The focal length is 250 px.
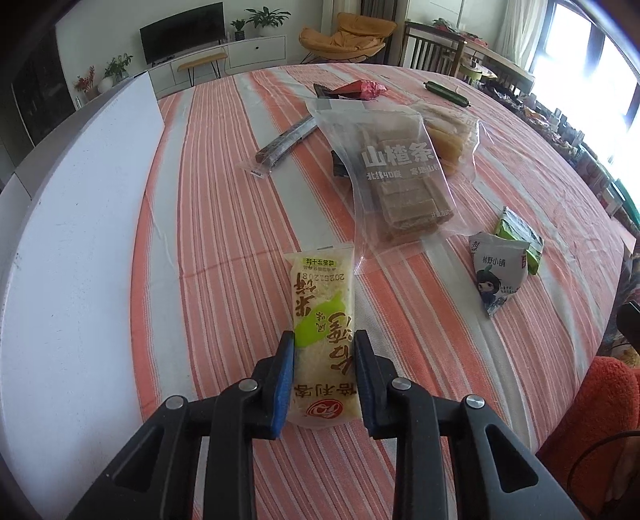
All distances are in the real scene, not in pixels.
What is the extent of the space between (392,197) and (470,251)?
0.253ft

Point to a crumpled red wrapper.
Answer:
[357,90]

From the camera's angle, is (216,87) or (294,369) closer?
(294,369)

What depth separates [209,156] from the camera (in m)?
0.21

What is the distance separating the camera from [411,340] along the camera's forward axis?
0.13 metres

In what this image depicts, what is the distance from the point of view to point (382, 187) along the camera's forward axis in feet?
0.52

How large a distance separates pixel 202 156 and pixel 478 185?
0.956ft

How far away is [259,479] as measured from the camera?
0.301ft

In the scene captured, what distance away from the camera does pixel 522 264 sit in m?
0.12

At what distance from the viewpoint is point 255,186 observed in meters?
0.19

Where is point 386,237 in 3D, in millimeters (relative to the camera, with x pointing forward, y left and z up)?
(161, -42, 25)

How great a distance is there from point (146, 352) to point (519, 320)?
0.26m

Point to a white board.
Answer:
(80,248)

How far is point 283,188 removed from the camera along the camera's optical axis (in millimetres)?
188

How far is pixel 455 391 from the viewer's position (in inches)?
4.62

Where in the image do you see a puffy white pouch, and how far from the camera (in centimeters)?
(498, 272), 13.2 centimeters

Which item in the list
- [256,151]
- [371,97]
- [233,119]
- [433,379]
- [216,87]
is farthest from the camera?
[216,87]

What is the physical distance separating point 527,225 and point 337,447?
247 millimetres

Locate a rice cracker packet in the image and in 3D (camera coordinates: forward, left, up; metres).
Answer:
(322,320), at (0.115, 0.001, -0.021)

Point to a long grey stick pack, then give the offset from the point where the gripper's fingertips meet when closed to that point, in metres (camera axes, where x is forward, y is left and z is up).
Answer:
(288, 142), offset (0.071, 0.032, 0.156)

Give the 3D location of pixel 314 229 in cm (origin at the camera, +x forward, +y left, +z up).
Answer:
(16.8, 0.6, 3.1)

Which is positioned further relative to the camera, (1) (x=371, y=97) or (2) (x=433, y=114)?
(1) (x=371, y=97)

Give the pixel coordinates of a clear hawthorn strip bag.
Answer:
(394, 171)
